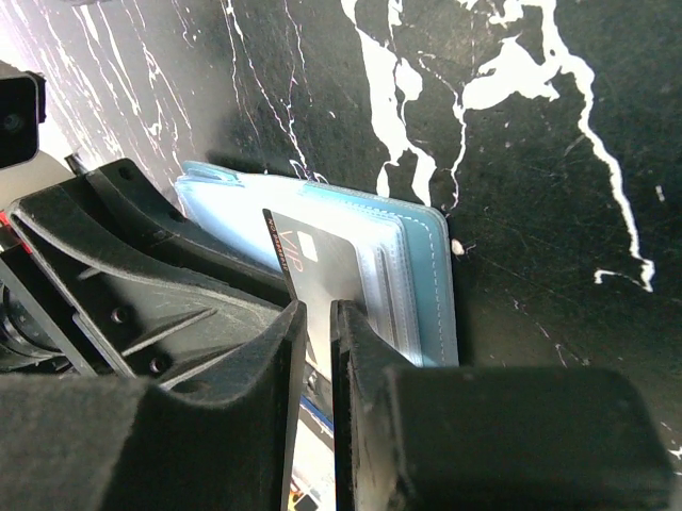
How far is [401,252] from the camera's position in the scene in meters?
0.120

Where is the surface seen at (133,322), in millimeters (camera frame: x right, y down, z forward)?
(-96, 29, 193)

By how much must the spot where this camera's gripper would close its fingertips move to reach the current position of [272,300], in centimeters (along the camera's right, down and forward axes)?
(-2.4, 0.2, 4.2)

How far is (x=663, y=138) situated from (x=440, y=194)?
0.048 metres

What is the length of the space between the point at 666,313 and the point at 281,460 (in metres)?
0.084

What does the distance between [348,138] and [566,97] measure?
0.061 m

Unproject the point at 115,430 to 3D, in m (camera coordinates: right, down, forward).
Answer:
(-0.017, 0.013, 0.031)

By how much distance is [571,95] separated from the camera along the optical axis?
0.230 ft

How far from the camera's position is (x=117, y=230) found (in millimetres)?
197

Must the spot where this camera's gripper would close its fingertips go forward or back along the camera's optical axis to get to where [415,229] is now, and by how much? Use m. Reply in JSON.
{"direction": "back", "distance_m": 0.036}

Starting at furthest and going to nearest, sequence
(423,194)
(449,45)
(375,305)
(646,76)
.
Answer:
(375,305) → (423,194) → (449,45) → (646,76)

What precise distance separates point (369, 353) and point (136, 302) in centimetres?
13.9

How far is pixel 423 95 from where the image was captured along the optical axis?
0.092 meters

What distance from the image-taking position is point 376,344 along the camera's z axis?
9.8 cm

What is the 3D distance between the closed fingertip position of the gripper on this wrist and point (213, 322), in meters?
0.060

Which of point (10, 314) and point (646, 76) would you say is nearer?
point (646, 76)

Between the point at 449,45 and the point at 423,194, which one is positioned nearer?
the point at 449,45

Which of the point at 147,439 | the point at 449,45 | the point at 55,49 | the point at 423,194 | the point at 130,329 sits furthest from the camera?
the point at 55,49

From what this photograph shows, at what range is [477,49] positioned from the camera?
78mm

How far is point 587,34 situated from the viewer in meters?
0.064

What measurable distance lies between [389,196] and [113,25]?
183 millimetres

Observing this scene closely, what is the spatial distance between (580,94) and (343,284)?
9.6 centimetres

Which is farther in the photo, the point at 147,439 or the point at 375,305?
the point at 375,305

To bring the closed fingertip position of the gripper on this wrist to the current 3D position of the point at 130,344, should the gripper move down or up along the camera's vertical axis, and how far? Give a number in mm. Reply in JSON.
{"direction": "down", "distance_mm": 22}

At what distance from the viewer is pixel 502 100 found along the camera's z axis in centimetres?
7.9

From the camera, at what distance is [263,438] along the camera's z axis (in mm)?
68

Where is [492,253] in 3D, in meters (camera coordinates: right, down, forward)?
(0.037, -0.001, 0.102)
